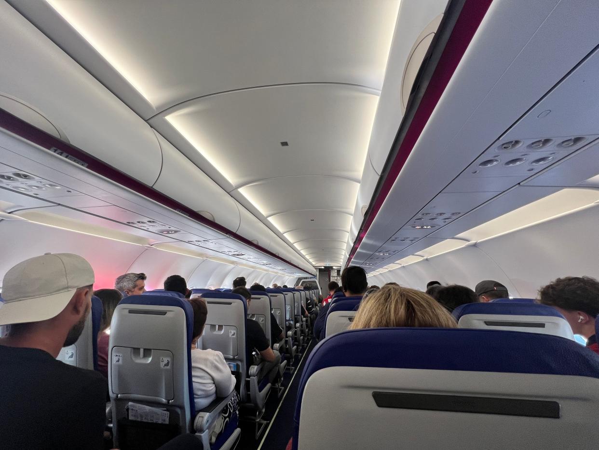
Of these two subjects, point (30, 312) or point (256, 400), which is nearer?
point (30, 312)

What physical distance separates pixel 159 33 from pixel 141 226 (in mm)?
3599

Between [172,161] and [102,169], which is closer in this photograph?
[102,169]

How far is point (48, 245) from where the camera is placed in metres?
5.79

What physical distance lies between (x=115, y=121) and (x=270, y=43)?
151 centimetres

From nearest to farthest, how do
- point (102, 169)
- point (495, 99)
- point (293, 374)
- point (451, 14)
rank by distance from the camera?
point (451, 14) < point (495, 99) < point (102, 169) < point (293, 374)

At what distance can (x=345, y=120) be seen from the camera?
12.1 feet

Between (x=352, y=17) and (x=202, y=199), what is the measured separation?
3127 millimetres

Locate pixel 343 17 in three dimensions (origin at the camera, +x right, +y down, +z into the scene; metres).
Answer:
(0.35, -1.66, 2.24)

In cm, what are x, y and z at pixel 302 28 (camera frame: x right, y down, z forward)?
(3, -161, 230)

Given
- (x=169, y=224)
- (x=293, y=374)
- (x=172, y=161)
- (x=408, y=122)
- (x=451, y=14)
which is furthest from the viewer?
(x=293, y=374)

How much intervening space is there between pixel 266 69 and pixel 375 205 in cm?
246

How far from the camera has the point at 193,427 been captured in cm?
238

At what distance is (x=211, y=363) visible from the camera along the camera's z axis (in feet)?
8.68

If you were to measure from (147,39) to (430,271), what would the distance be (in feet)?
35.1

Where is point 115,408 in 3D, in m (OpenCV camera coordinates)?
(-1.68, 1.68, 2.55)

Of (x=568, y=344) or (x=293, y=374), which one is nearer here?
(x=568, y=344)

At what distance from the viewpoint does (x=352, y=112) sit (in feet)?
11.5

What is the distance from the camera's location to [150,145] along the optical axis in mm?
2961

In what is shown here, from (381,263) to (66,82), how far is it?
11083mm

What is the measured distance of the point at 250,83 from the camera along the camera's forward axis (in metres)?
2.87

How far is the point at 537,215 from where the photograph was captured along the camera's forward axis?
4.84m

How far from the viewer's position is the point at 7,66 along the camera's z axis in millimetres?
1612
